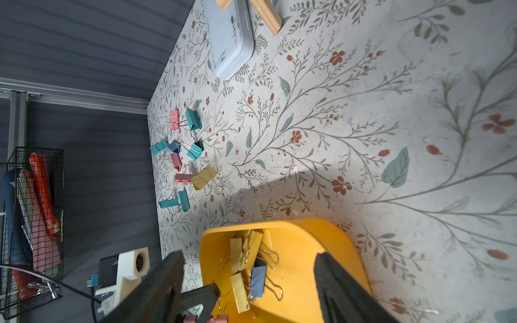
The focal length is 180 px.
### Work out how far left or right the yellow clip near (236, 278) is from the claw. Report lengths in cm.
Close to 2.5 centimeters left.

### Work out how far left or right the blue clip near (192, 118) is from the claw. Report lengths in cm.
Close to 13.8 centimeters left.

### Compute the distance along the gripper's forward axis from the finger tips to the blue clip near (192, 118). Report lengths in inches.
I'd say 14.0 inches.

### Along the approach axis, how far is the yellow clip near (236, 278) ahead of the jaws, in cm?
12.3 centimeters.

